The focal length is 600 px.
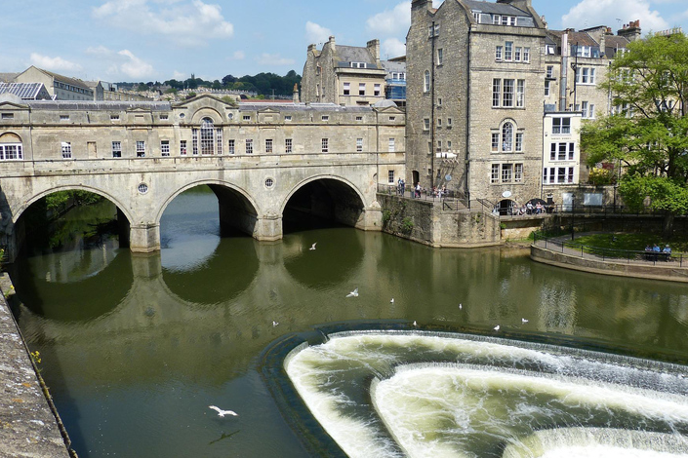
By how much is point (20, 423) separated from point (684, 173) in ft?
112

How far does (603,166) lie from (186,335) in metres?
32.8

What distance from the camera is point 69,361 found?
2065 cm

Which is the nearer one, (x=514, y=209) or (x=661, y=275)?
(x=661, y=275)

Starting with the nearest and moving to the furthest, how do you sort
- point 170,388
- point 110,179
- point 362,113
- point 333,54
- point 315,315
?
1. point 170,388
2. point 315,315
3. point 110,179
4. point 362,113
5. point 333,54

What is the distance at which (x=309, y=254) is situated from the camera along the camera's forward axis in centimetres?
3690

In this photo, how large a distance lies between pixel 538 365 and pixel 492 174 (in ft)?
72.8

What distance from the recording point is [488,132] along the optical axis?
39.2m

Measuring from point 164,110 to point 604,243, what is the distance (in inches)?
1082

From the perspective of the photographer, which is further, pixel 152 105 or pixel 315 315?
pixel 152 105

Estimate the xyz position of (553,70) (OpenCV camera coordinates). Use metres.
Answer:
(15.58, -11.77, 44.58)

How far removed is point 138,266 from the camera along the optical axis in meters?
33.9

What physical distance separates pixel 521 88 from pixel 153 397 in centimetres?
3152

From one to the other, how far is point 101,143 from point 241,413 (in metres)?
23.8

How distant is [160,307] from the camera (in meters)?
27.3

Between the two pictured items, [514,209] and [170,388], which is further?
[514,209]

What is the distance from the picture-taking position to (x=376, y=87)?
187ft

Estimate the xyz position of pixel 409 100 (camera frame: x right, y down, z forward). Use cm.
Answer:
(488, -958, 4483)

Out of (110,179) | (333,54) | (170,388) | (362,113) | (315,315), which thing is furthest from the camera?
(333,54)

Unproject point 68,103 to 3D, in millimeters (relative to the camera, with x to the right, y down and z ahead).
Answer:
(-17333, -7896, 37872)

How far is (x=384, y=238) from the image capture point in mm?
41520

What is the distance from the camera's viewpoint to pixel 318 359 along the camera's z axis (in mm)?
20272

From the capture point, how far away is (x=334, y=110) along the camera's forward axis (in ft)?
140
